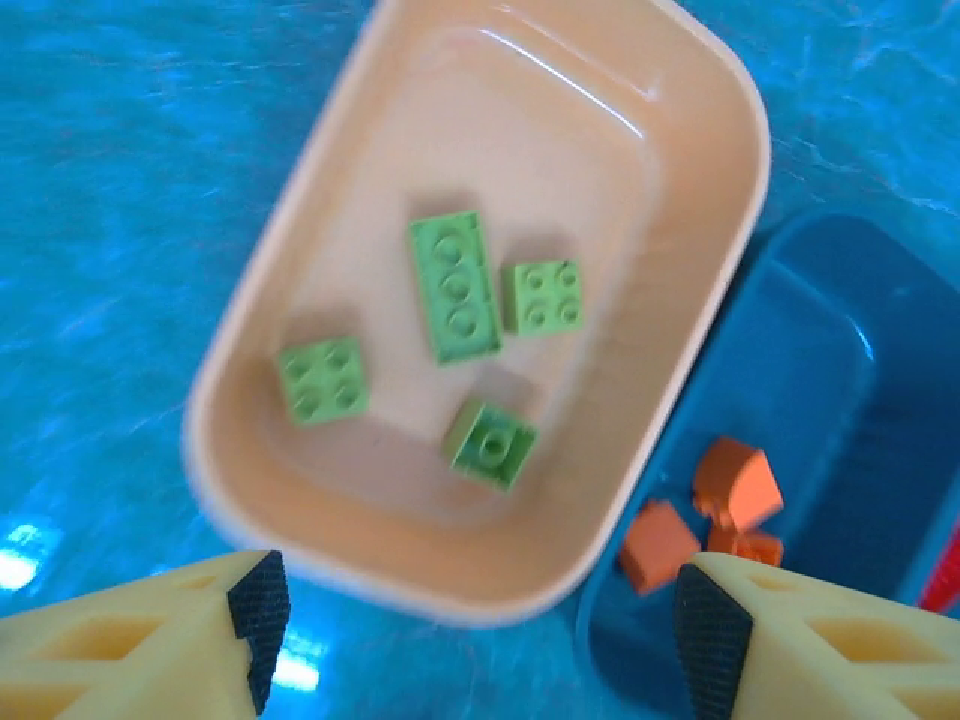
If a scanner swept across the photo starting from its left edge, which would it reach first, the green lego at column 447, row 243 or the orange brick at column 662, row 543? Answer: the green lego
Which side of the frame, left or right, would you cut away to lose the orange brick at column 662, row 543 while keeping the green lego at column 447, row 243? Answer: right
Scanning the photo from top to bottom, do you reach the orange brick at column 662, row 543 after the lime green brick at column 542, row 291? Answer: yes
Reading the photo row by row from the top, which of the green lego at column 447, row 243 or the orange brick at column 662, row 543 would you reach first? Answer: the green lego
